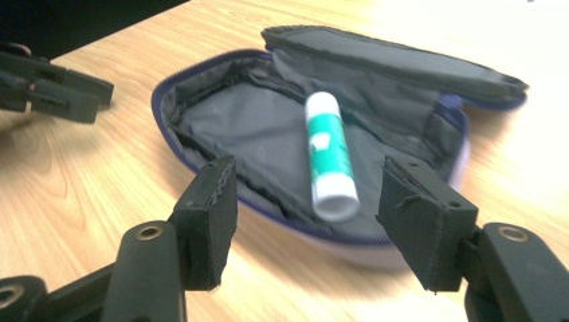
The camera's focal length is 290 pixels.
* **nearest pick (the glue stick, the open pencil case):** The glue stick.
* **the glue stick grasp width:** 1.0 inches.
